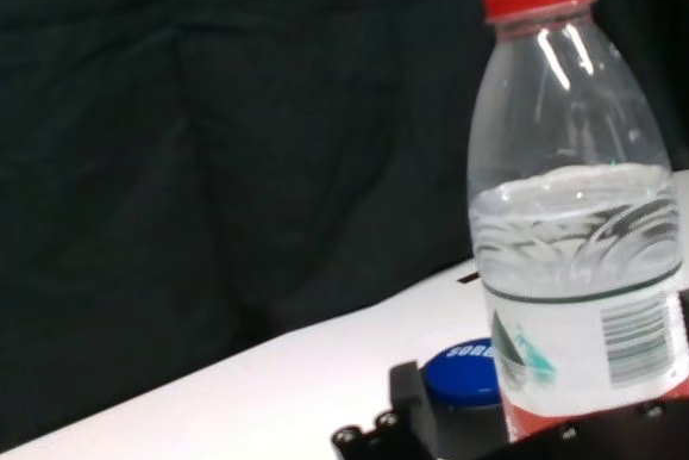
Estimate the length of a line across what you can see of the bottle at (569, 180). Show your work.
Physical span ≈ 5.9 cm
Opposite edges: (469, 200), (667, 162)
Span in pixels = sqrt((667 - 469)^2 + (200 - 162)^2) = 202 px
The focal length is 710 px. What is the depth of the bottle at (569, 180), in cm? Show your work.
Distance = focal length * physical span / span in pixels = 710 * 5.9 / 202 = 20.7 cm
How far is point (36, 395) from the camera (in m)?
0.485
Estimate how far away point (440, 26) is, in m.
0.616
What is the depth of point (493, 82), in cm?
21.5
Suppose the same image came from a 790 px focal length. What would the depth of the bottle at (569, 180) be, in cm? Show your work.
Distance = focal length * physical span / span in pixels = 790 * 5.9 / 202 = 23.1 cm
